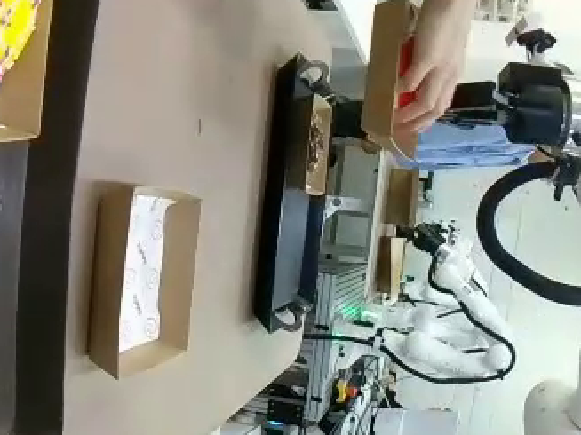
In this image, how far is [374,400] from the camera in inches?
118.99

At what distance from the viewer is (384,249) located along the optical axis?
273.1cm

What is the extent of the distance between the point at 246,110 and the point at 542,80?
13.96 inches

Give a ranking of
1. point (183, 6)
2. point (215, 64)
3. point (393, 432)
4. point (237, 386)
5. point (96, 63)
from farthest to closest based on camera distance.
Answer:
point (393, 432) → point (237, 386) → point (215, 64) → point (183, 6) → point (96, 63)

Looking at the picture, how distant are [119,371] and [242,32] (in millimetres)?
444

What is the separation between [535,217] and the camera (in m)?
4.558

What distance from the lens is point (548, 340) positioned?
4.245 metres

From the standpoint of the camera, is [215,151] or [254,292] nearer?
[215,151]

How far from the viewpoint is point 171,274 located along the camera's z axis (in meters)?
0.580

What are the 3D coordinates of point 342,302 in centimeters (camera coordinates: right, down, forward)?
(25.0, 40.9, 308.9)

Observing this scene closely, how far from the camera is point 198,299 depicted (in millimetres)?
695

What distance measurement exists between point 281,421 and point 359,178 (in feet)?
3.883

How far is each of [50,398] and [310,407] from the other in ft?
8.045

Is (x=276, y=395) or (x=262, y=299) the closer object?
(x=262, y=299)

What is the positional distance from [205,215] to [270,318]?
9.89 inches

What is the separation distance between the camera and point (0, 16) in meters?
0.277

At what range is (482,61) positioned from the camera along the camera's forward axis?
428.6 cm

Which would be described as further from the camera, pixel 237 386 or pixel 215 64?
pixel 237 386

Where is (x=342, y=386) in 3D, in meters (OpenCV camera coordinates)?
(0.241, 0.780, 2.912)

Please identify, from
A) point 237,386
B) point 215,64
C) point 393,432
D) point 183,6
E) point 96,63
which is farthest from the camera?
point 393,432

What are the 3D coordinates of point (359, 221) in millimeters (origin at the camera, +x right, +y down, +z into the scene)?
(339, 14, 3147)

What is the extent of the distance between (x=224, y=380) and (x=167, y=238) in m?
0.305

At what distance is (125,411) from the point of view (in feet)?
1.774
